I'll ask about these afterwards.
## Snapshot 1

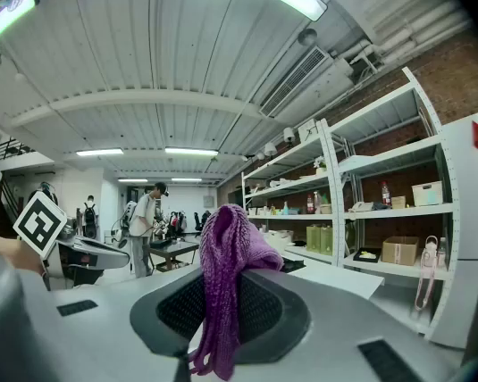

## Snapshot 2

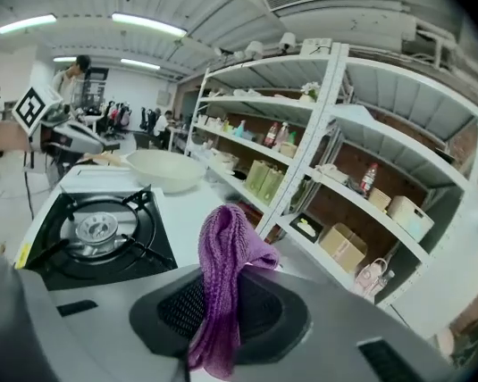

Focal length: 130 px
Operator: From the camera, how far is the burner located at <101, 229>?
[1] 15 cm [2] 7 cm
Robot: [1]
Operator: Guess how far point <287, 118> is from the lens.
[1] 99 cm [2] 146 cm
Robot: [2]
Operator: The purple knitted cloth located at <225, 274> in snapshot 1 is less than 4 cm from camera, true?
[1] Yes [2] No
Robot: [2]
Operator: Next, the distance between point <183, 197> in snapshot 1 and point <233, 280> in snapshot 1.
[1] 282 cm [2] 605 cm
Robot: [2]
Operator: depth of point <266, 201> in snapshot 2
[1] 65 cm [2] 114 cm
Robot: [2]
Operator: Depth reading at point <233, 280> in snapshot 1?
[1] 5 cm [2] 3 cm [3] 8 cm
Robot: [3]
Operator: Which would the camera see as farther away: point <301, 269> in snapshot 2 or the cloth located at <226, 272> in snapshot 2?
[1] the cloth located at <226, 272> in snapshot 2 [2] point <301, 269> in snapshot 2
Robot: [2]
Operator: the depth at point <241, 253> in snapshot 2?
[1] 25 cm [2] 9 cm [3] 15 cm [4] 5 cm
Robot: [2]
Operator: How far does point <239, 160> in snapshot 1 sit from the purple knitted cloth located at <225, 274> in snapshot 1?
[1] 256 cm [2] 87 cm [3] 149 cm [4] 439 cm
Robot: [4]
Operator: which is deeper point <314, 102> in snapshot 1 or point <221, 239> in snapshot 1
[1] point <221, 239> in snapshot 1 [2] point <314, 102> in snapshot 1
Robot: [2]
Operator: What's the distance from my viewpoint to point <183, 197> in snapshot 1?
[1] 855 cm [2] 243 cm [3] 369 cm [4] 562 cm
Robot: [4]
